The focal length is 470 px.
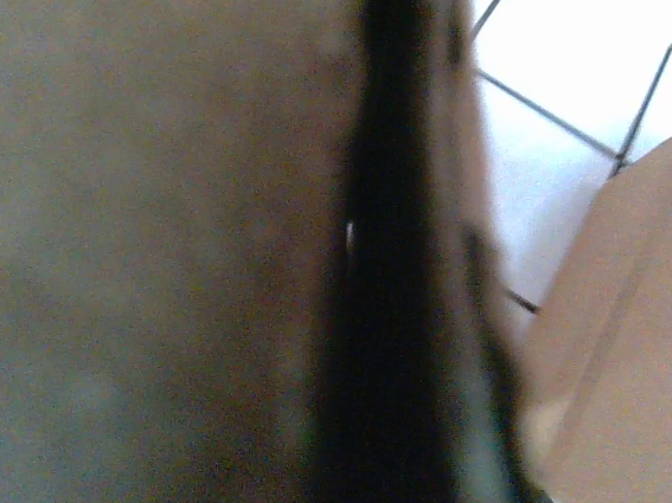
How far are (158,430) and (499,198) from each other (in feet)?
0.581

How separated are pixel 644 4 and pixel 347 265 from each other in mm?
251

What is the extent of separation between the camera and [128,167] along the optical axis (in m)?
0.197

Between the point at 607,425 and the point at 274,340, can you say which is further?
the point at 274,340

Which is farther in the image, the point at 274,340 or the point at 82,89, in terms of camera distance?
the point at 82,89

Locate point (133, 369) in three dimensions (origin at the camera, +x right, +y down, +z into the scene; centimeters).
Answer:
(-7.5, 4.4, 17.1)

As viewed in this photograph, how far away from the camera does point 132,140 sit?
0.660 feet

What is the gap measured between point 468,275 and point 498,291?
1.5 cm

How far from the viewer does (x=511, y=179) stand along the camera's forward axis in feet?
0.746

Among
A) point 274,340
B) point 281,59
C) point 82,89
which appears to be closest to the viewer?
point 274,340

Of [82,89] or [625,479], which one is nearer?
[625,479]

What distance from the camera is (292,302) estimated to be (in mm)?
190

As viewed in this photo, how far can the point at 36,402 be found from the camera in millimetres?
162

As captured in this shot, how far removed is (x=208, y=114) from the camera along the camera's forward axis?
0.694 ft

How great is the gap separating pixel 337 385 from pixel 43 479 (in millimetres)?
107

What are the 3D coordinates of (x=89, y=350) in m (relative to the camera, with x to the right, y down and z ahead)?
(-0.092, 0.037, 0.171)

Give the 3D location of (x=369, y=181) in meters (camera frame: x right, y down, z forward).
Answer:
(0.015, -0.032, 0.215)

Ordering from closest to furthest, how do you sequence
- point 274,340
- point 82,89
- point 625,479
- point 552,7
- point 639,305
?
point 625,479 → point 639,305 → point 274,340 → point 82,89 → point 552,7

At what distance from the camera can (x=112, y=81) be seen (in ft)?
0.686

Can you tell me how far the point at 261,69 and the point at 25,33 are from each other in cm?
10.8

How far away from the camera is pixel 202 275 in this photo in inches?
7.37

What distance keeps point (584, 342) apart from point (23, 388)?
0.653ft

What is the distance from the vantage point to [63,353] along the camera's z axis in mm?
169
